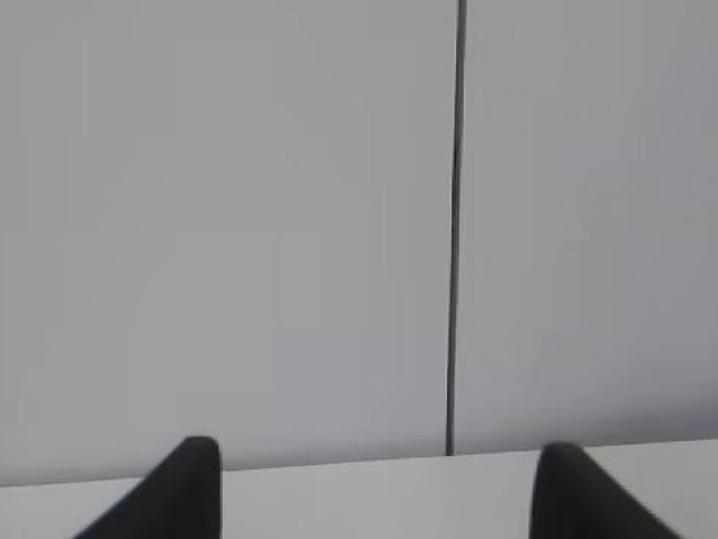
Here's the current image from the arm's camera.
more distant of the point at (85, 217) / the point at (530, 392) ... The point at (530, 392)
the point at (455, 113) depth value ... 0.558 m
the point at (601, 8)-to-point at (167, 377) depth gap ... 0.092 m
